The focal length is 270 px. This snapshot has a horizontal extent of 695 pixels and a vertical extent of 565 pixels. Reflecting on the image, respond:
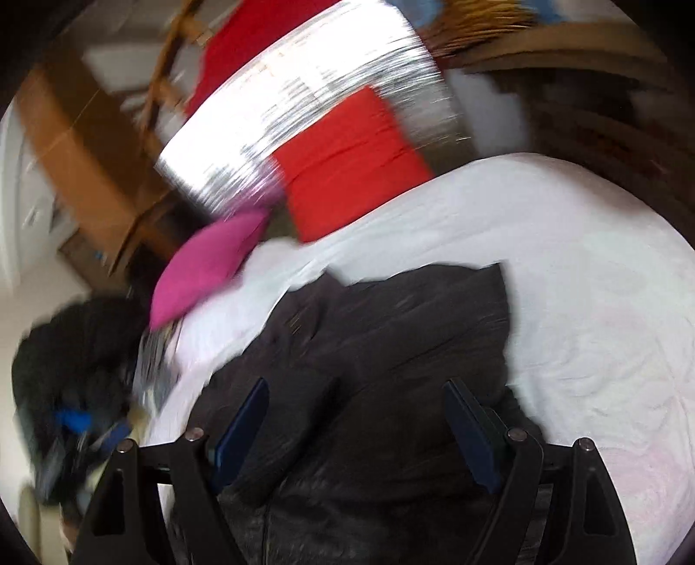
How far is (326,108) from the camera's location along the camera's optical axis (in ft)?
2.119

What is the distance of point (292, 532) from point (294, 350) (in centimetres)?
24.1

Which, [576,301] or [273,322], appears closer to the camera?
[576,301]

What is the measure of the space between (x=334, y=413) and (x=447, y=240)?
0.919 ft

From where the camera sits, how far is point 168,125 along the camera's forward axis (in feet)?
2.357

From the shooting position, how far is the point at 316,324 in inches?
14.52

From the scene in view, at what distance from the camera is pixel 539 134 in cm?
56.8

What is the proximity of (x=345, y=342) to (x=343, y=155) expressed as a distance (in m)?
0.543

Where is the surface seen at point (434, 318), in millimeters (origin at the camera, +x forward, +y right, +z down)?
(250, 79, 12)

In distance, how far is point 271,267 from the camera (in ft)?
1.983

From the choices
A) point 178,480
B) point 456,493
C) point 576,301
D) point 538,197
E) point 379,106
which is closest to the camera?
point 178,480

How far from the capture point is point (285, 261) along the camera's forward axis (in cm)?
61.3

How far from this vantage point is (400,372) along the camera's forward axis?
23.8 cm

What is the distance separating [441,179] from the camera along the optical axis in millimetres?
510

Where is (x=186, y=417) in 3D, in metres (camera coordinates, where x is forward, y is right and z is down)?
(0.475, -0.371, 0.250)

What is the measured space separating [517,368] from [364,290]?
0.224 meters

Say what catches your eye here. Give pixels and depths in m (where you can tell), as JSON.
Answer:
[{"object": "flat red-orange folded cloth", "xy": [352, 165], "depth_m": 0.619}, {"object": "white bed sheet", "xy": [587, 304]}]
